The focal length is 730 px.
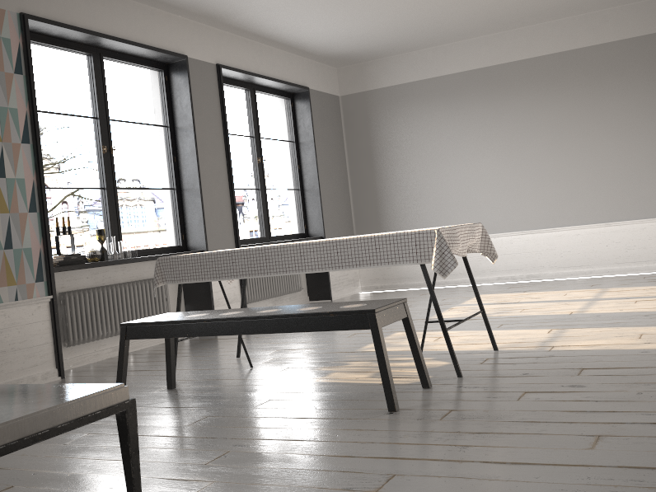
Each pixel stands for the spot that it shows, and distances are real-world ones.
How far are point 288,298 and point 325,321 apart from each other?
524 cm

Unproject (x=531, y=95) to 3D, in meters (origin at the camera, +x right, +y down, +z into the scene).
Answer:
(2.41, -1.78, 8.46)

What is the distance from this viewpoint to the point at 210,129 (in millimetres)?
7110

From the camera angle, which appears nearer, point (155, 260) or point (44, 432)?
point (44, 432)

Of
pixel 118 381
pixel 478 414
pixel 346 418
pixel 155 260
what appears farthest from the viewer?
pixel 155 260

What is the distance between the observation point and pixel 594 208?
822 centimetres

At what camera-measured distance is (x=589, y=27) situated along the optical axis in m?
8.10

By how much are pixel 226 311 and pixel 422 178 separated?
5.56 m

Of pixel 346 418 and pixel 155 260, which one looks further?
pixel 155 260

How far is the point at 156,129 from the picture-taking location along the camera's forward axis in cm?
706

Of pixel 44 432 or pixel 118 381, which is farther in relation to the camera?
pixel 118 381

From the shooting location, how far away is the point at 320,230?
29.1ft

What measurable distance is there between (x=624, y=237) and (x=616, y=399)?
555cm

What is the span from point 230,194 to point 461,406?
4.54m

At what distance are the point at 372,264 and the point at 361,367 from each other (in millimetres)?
769

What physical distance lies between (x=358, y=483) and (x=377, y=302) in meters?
1.27

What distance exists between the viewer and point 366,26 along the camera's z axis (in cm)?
779

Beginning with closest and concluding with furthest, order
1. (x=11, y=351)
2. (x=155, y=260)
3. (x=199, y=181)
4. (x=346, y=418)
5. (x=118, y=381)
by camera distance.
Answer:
1. (x=346, y=418)
2. (x=118, y=381)
3. (x=11, y=351)
4. (x=155, y=260)
5. (x=199, y=181)

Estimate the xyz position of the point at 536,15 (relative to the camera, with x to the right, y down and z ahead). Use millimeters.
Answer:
(2340, -2586, 7991)

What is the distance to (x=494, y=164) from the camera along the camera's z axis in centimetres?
873

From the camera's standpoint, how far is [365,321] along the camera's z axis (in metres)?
3.33

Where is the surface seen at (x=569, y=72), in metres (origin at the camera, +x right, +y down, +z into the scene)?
(2.79, -2.00, 8.24)

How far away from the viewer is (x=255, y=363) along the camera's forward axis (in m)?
4.97
